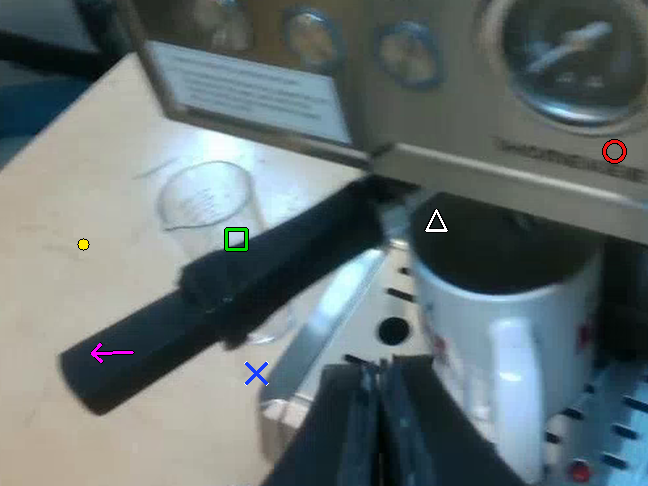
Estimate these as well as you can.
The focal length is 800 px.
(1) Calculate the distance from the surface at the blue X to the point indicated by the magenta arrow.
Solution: 22.8 centimeters
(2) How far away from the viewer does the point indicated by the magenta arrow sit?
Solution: 26.5 centimeters
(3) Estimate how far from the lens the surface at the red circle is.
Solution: 19.5 centimeters
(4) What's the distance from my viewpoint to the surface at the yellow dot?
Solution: 59.5 centimeters
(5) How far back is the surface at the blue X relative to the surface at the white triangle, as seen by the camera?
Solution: 15.0 centimeters
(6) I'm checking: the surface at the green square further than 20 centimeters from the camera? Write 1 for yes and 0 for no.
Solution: 1
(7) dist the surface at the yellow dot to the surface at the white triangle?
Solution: 34.1 centimeters
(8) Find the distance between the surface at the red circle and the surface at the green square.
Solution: 26.6 centimeters
